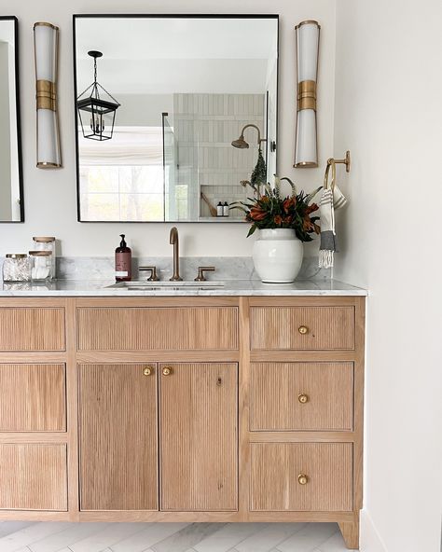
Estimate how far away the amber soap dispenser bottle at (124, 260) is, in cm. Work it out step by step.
Opposite edges: (123, 234), (123, 281)
True size ≈ 22.1 cm
Size in the image = 281 - 234 = 47 px
Focal length ≈ 430 px
Distance from the camera = focal length × true size / size in the image = 430 × 22.1 / 47 = 202.2 cm
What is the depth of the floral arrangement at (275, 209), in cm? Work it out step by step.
Opposite edges: (230, 205), (318, 205)
True size ≈ 37.2 cm
Size in the image = 318 - 230 = 88 px
Distance from the camera = focal length × true size / size in the image = 430 × 37.2 / 88 = 181.8 cm
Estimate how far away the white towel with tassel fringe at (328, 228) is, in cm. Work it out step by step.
Opposite edges: (329, 188), (326, 268)
True size ≈ 33.0 cm
Size in the image = √((329 - 326)² + (268 - 188)²) = 80 px
Distance from the camera = focal length × true size / size in the image = 430 × 33.0 / 80 = 177.4 cm
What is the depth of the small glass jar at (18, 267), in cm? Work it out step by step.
Opposite edges: (16, 253), (16, 282)
True size ≈ 13.1 cm
Size in the image = 282 - 253 = 29 px
Distance from the camera = focal length × true size / size in the image = 430 × 13.1 / 29 = 194.2 cm
